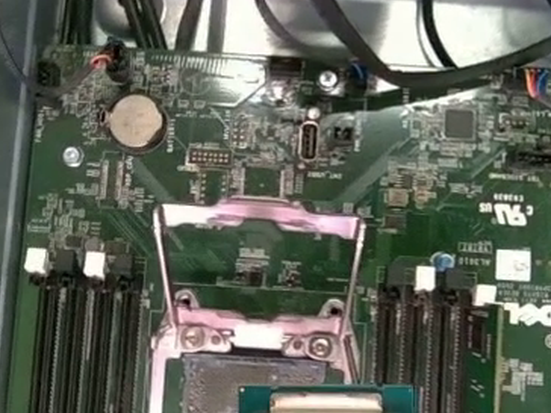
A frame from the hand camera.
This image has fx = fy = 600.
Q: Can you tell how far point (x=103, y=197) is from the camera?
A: Around 22.8 cm
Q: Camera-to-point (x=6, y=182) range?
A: Around 21.9 cm
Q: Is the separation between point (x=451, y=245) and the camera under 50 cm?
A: Yep
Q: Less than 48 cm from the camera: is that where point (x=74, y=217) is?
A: Yep
